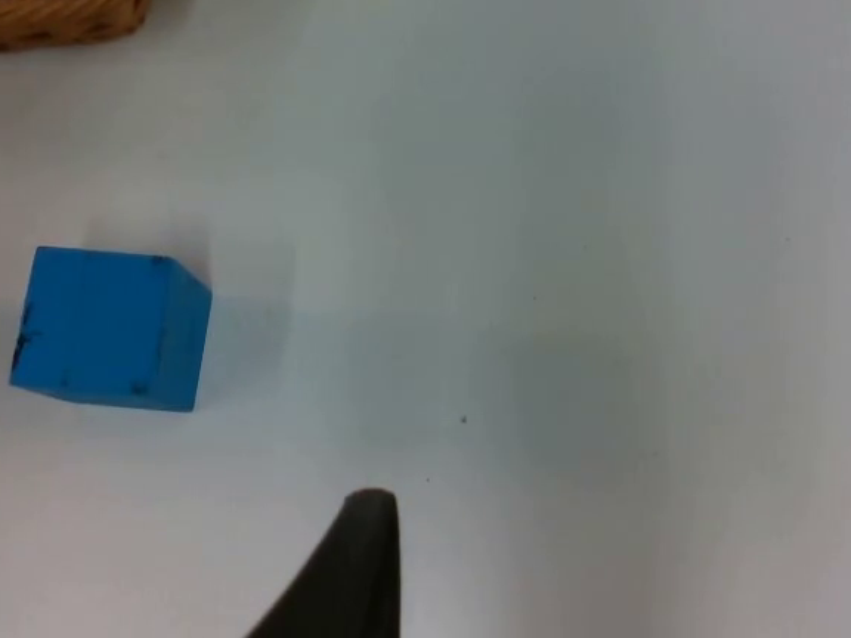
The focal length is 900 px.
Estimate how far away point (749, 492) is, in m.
0.34
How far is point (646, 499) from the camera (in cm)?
33.6
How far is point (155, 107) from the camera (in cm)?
38.1
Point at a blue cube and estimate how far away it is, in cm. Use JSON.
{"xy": [107, 330], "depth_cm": 30.8}
